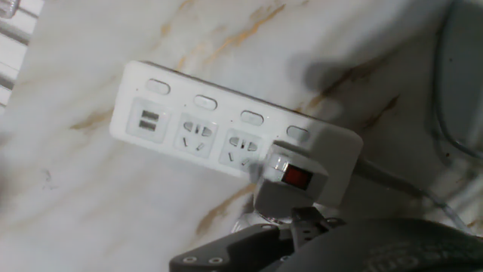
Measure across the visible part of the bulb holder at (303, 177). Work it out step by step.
Actual size ≈ 4.3 cm
Opposite edges: (261, 176), (319, 197)
Apparent size = √((319 - 261)² + (197 - 176)²) = 62 px
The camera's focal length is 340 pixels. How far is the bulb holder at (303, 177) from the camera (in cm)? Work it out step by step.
Distance from the camera = focal length · actual size / apparent size = 340 · 4.3 / 62 = 23.6 cm
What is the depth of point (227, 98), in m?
0.291
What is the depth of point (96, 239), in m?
0.344
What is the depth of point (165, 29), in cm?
31.3
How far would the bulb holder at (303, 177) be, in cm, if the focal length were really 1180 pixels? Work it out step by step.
Distance from the camera = focal length · actual size / apparent size = 1180 · 4.3 / 62 = 81.8 cm
